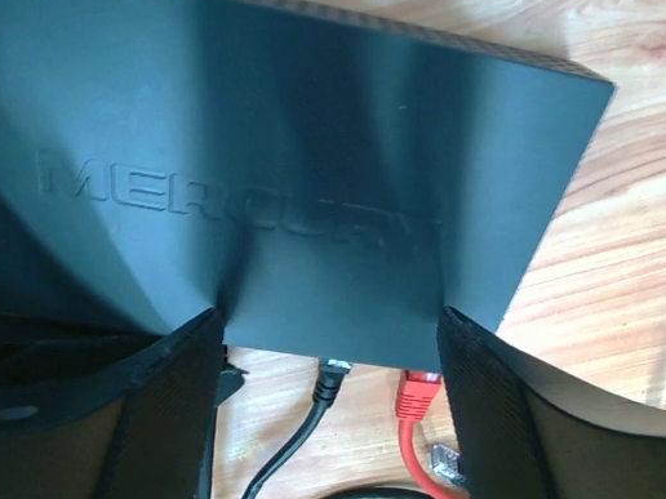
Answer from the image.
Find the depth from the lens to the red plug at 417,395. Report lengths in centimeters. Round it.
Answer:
19
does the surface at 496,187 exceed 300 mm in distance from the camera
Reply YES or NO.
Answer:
NO
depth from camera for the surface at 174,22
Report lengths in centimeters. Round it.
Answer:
11
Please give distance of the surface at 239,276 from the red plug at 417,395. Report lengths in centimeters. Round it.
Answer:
9
